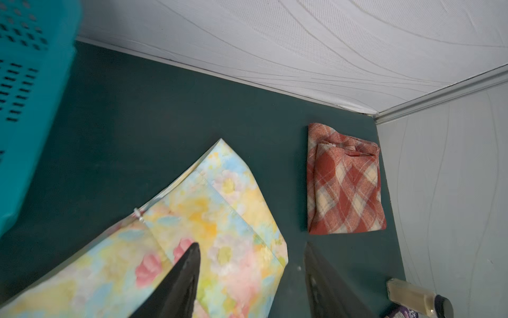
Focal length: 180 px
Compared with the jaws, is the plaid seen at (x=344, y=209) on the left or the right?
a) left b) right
b
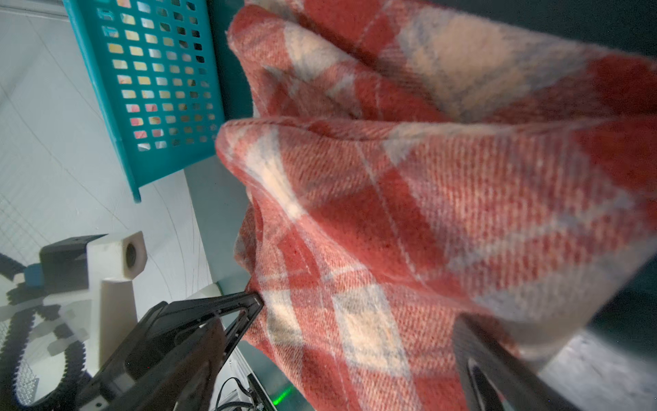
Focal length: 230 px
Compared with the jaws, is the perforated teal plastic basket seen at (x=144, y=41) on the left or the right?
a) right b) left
b
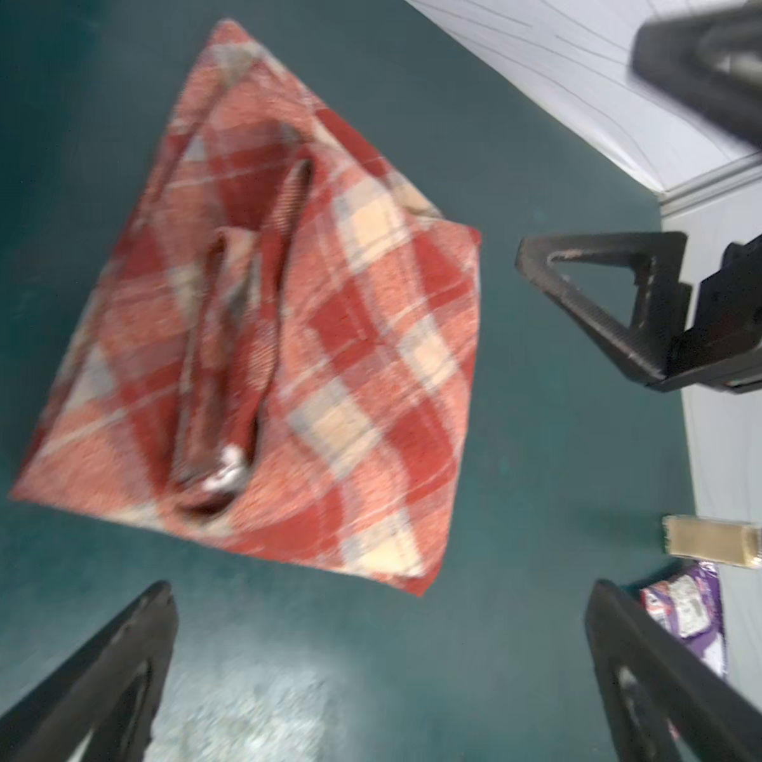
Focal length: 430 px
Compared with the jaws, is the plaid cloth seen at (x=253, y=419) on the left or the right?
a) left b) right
a
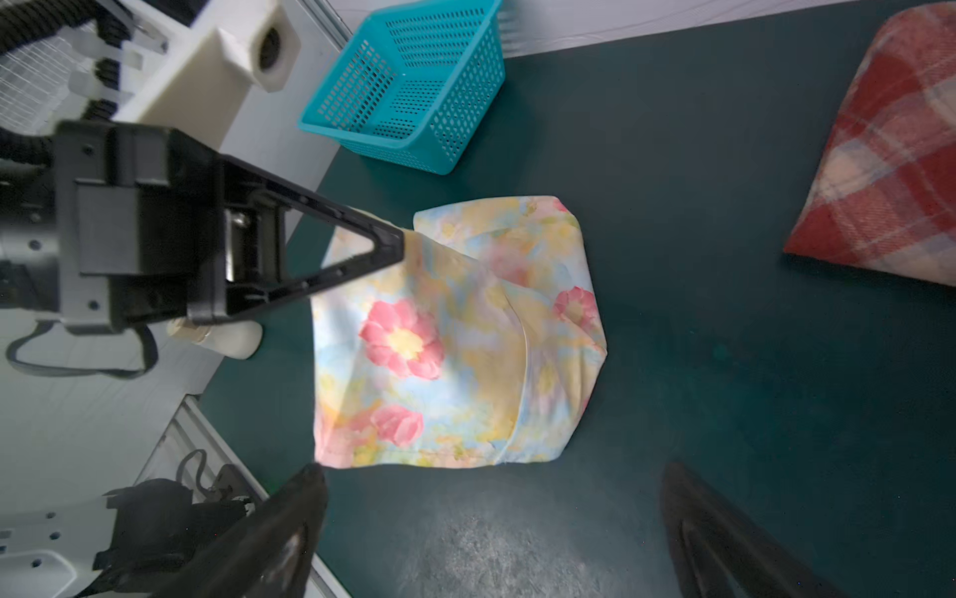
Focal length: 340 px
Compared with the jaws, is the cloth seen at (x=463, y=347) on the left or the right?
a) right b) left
b
